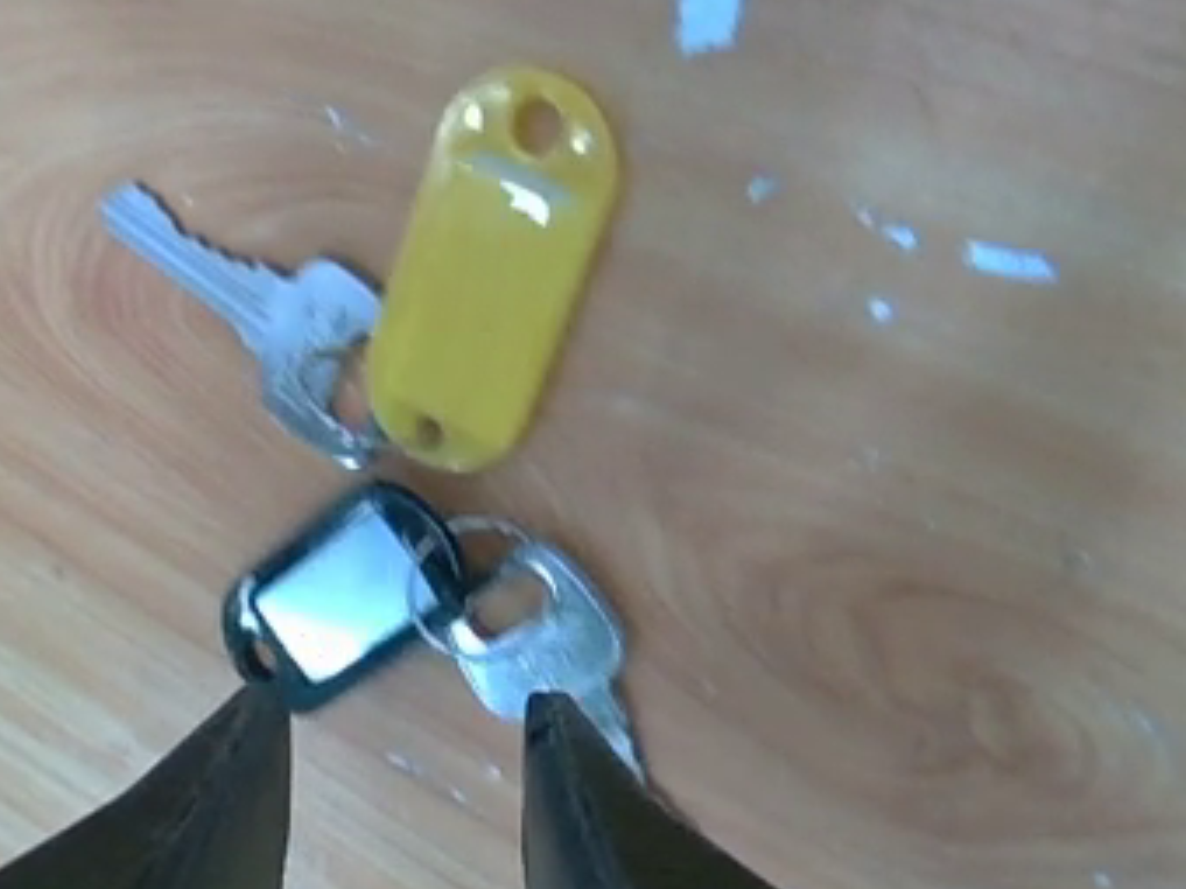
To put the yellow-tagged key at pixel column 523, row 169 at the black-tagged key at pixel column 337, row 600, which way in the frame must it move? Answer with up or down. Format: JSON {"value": "down"}
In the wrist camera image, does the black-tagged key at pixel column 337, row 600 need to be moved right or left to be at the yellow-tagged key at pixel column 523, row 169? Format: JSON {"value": "right"}
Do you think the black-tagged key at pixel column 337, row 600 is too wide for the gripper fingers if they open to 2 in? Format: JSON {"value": false}
